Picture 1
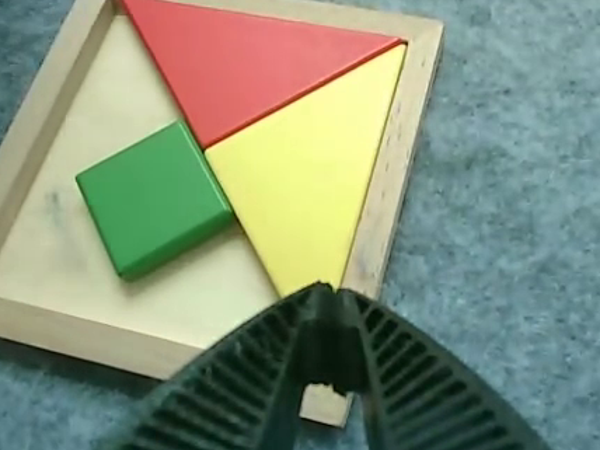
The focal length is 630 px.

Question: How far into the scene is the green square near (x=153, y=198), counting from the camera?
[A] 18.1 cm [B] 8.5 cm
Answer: A

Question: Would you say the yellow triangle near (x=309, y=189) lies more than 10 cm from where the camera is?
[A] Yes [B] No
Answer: A

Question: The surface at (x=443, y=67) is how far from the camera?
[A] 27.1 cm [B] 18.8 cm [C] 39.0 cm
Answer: B

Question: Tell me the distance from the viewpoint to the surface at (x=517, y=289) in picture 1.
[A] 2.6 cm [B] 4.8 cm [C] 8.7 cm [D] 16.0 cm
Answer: D

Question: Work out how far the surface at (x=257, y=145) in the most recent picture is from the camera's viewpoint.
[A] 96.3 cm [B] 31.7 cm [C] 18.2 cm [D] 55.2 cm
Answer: C

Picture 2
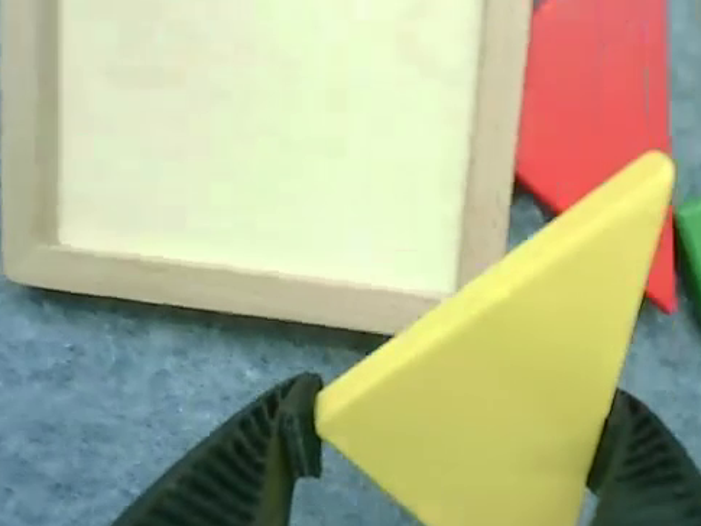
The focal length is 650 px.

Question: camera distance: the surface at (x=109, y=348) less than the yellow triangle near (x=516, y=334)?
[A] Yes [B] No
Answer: B

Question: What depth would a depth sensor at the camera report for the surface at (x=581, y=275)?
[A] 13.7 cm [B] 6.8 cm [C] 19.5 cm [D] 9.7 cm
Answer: D

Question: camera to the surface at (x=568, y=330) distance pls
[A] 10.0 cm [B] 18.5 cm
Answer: A

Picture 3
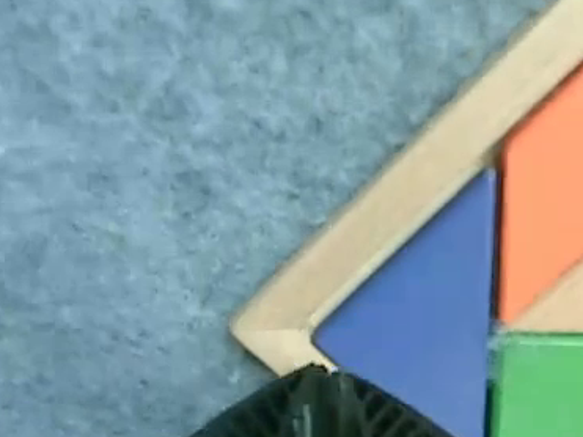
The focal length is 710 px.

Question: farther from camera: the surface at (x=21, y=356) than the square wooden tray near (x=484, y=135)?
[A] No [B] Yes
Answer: B

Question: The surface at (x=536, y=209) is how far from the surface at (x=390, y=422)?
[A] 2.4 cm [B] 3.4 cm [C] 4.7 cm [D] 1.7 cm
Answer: C

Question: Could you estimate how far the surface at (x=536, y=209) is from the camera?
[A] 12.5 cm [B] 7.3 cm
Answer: A

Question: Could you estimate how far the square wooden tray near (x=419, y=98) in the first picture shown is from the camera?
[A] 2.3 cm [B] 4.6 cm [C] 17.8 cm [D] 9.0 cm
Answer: C

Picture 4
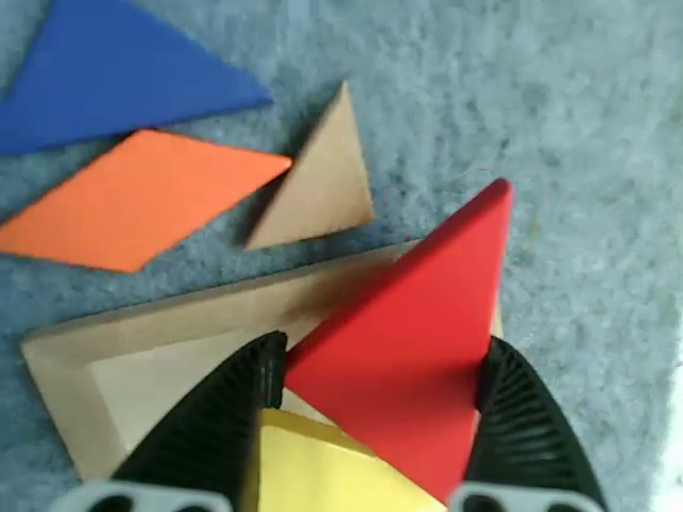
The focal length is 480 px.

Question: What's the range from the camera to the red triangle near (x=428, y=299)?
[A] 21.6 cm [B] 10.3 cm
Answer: B

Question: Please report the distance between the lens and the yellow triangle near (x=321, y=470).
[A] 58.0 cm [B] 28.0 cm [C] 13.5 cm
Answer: C

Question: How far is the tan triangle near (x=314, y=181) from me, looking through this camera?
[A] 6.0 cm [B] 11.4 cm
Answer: B

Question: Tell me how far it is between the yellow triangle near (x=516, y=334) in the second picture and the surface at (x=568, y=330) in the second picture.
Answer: 0.8 cm.

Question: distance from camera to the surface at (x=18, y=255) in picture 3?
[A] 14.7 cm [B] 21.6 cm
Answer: A

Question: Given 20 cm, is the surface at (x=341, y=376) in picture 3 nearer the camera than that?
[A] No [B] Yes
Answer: B

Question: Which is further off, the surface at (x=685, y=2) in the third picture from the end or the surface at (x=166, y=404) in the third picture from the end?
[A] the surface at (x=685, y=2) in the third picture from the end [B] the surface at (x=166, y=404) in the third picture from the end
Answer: B

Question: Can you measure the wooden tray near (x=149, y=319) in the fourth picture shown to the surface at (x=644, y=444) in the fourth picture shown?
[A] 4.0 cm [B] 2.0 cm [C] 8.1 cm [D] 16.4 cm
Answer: D

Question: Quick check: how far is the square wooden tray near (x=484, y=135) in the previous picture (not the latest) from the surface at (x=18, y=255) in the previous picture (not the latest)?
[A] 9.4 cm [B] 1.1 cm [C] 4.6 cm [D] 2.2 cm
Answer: A

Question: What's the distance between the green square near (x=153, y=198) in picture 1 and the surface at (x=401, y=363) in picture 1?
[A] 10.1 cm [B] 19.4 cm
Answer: A

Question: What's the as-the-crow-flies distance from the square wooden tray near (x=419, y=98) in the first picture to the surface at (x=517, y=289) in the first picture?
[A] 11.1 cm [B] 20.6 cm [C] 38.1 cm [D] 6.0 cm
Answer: D

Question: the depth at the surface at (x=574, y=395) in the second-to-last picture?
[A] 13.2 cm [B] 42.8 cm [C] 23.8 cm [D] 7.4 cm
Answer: A

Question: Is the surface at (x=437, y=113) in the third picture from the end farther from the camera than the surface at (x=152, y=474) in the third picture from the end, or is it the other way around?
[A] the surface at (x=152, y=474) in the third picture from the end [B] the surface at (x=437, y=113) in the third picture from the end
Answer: A

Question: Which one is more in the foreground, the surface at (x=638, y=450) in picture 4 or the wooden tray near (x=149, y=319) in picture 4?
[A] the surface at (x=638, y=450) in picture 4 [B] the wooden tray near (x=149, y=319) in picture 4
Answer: B

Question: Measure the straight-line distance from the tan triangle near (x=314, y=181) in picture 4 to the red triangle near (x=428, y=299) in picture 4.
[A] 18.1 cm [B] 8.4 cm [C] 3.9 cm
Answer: C

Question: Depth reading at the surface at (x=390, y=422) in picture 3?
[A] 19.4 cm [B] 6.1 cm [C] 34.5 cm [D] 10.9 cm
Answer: D

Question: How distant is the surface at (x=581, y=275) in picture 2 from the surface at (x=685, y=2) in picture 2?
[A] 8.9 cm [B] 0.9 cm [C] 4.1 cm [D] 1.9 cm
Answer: A

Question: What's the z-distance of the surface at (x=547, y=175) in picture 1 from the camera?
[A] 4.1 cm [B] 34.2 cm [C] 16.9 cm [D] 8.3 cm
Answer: C

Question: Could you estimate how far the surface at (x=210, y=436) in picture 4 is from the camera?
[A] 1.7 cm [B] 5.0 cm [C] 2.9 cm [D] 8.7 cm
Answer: D

